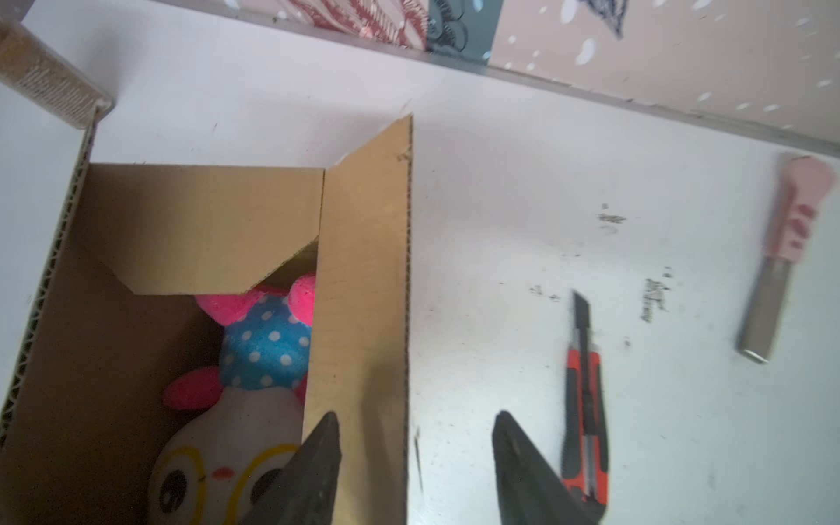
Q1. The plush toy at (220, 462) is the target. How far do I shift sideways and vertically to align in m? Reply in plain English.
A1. 0.122 metres to the left and 0.101 metres down, then it's aligned.

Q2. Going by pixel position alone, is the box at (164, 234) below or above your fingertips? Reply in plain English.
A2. In the image, the box at (164, 234) is above the fingertips.

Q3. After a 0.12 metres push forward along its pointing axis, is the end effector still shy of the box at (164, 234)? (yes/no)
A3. No.

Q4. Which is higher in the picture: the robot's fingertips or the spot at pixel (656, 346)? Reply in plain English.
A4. The spot at pixel (656, 346) is higher in the picture.

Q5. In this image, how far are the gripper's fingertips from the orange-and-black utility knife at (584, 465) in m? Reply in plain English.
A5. 0.263 metres in a straight line.

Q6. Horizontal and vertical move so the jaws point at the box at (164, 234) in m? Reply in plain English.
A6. I'd say 0.130 metres to the left and 0.029 metres up.

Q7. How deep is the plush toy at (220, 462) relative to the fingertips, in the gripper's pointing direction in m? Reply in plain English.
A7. The plush toy at (220, 462): 0.049 metres.

